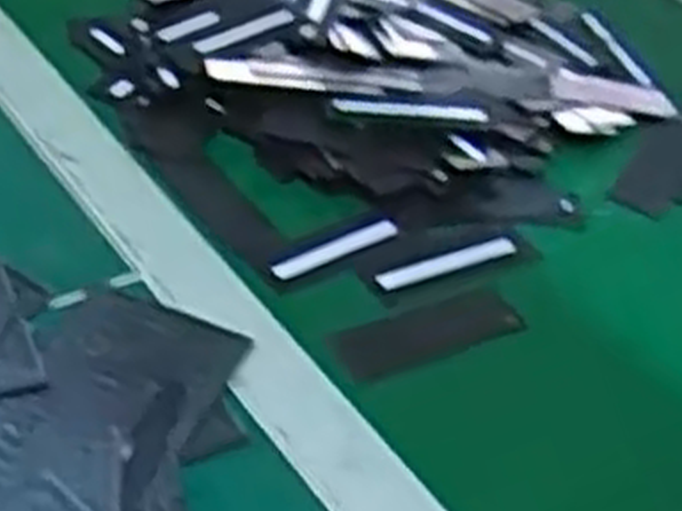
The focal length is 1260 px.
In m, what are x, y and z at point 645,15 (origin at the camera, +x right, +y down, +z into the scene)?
(0.197, -0.158, 0.889)

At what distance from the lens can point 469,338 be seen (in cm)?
58.8

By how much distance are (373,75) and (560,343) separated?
20.0 cm

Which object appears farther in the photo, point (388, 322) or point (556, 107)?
point (556, 107)

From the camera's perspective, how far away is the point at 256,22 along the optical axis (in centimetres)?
73.7

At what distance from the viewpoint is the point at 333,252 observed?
2.026 ft

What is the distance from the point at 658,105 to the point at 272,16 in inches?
8.82

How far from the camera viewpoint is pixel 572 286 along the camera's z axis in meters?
0.621

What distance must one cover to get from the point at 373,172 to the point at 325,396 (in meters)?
0.153

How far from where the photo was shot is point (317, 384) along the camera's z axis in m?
0.550

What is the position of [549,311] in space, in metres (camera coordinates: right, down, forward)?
(0.095, 0.027, 0.607)

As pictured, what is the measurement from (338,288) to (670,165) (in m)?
0.213

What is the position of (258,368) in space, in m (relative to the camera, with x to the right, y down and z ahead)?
(-0.036, 0.048, 0.539)

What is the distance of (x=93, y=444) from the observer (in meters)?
0.480

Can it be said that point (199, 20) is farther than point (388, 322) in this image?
Yes

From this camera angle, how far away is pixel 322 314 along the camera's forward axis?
1.923 feet

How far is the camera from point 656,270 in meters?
0.639

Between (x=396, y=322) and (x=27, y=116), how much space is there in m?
0.241

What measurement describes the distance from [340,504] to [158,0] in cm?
38.5

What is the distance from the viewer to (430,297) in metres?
0.605
